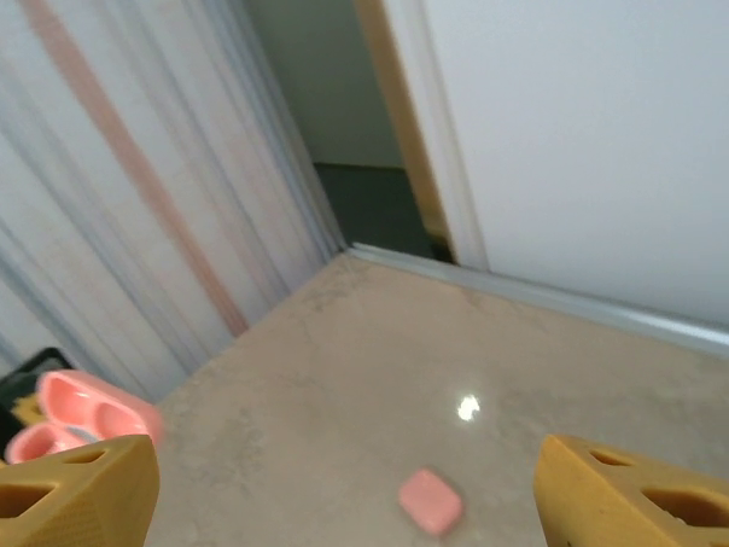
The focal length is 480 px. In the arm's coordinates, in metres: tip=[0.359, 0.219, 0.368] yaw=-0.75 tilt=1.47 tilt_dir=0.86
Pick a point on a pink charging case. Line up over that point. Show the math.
Pink charging case: pixel (75, 399)
Spot straight below the gripper: below the picture
Gap right in the picture ≈ -0.118 m
Gap up in the picture ≈ 0.068 m
Picture right, in the arm's axes = (cos(yaw), sin(yaw)) = (cos(-0.75), sin(-0.75)) = (0.732, -0.682)
Picture up, in the arm's axes = (-sin(yaw), cos(yaw)) = (0.682, 0.732)
Move = gap right * picture right + gap up * picture up = -0.118 * (0.732, -0.682) + 0.068 * (0.682, 0.732) = (-0.040, 0.130) m
Goal = tip + move = (0.359, 0.219) + (-0.040, 0.130) = (0.319, 0.349) m
Length of the move = sqrt((-0.040)^2 + 0.130^2) = 0.136 m
Lined up before the move (within 0.02 m)? 0.136 >= 0.02, so no
